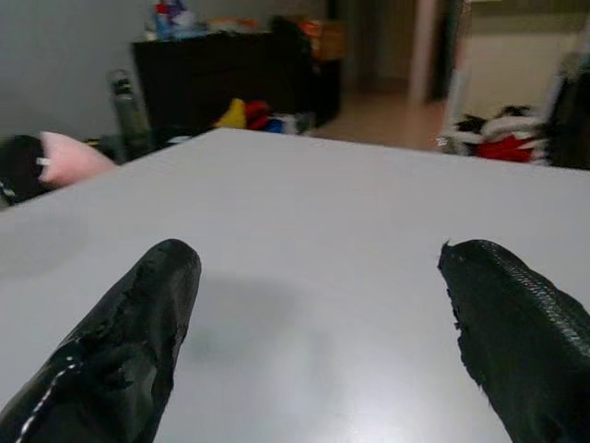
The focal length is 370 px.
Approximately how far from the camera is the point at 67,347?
0.060 meters

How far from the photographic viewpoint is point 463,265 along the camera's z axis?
88 millimetres

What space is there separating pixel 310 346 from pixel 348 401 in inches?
1.91

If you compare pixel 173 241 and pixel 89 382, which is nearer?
pixel 89 382

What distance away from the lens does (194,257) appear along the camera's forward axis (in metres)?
0.099

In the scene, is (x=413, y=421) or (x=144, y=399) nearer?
(x=144, y=399)

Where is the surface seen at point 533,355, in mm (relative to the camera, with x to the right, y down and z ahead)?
(43, 24, 66)

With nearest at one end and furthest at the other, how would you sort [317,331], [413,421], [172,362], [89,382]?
[89,382]
[172,362]
[413,421]
[317,331]

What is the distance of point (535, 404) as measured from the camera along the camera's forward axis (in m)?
0.067

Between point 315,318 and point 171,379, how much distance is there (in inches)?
8.47

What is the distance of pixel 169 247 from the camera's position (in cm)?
9.1

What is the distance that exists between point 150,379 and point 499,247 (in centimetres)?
7.8

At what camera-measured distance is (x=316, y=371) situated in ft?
0.799

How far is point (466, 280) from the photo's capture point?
0.087 m

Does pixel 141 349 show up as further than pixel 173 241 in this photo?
No

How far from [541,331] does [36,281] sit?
410mm

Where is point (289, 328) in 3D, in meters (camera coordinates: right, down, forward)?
(-0.003, 0.080, 0.278)

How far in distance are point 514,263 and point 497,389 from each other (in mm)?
27

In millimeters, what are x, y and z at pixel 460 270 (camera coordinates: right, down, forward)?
(40, 12, 89)

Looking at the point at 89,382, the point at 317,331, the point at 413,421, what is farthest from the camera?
the point at 317,331

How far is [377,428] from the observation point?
0.680 ft

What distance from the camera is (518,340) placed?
0.070 meters

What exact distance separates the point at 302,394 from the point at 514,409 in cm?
17.6
